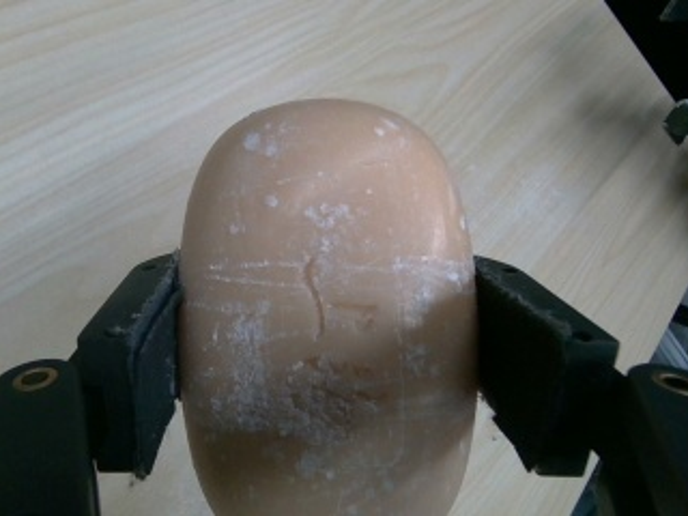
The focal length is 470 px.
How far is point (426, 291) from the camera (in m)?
0.08
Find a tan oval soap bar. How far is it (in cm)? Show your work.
Location: (330, 323)
Edge pixels: (183, 307), (474, 307)
Apparent size = 474 - 183 = 291 px
Physical size ≈ 5.2 cm
Depth = focal length · physical size / apparent size = 470 · 5.2 / 291 = 8.4 cm
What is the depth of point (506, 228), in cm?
28.6
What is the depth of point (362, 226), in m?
0.08
